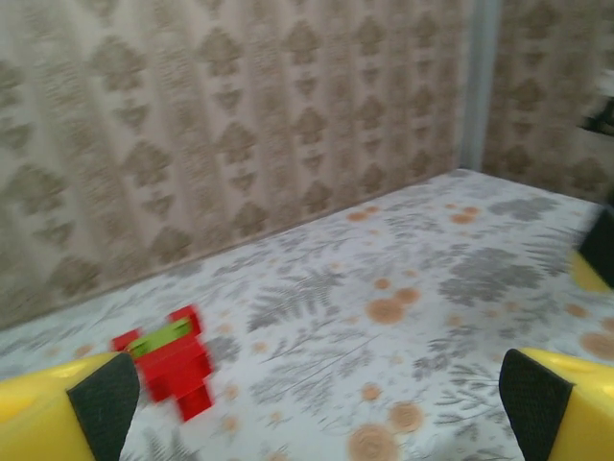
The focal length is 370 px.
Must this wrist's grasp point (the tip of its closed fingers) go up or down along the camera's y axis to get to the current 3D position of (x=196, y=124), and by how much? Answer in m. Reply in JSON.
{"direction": "up", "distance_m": 0.195}

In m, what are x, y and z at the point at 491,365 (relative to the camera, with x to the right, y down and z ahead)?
(0.179, 0.132, 0.365)

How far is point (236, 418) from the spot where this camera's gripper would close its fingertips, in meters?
0.288

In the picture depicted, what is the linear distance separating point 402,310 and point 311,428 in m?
0.183

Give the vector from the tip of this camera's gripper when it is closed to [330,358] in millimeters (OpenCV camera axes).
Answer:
(19, 99, 298)

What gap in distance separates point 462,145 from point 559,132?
0.210 meters

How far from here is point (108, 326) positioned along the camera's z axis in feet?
1.549

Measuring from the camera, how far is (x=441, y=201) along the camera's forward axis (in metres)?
0.716

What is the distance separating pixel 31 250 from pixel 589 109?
935mm

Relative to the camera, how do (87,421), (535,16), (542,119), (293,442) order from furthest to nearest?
(542,119)
(535,16)
(293,442)
(87,421)

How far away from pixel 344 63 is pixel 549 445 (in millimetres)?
679

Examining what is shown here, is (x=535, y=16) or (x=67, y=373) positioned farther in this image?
(x=535, y=16)

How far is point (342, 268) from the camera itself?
54.2 centimetres

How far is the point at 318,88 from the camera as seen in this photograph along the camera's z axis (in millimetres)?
651

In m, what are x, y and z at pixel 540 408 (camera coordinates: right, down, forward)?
(0.049, 0.038, 0.078)

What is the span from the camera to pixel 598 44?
62.9 cm

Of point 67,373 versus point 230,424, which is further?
point 230,424

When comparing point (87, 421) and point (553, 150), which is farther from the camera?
point (553, 150)

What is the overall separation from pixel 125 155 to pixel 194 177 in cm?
10.4

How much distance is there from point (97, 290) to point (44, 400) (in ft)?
1.892

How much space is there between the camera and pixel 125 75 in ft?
1.617

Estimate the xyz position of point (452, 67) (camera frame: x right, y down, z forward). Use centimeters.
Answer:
(30.7, -35.3, 80.2)

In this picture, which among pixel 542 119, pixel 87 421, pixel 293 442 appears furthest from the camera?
pixel 542 119

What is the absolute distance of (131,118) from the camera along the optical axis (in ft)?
1.688

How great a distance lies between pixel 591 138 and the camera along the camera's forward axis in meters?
0.684

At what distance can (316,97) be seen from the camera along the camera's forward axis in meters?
0.655

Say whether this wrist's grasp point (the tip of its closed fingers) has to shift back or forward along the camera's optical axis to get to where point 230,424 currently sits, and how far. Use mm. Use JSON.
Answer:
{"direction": "forward", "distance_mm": 240}
